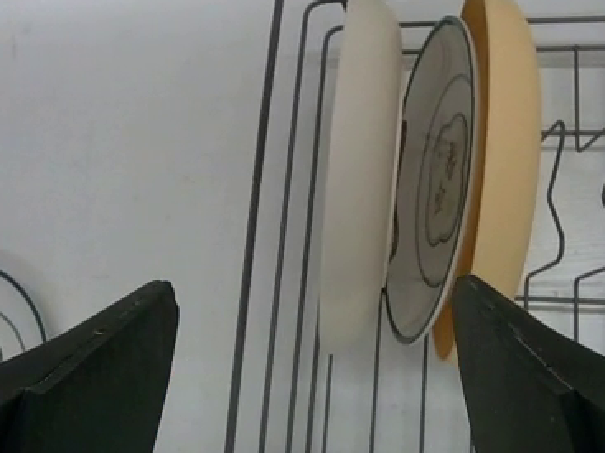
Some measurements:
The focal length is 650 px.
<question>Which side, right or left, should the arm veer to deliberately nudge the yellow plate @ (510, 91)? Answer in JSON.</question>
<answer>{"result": "right"}</answer>
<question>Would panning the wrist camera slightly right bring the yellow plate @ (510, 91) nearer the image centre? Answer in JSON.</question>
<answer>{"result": "yes"}</answer>
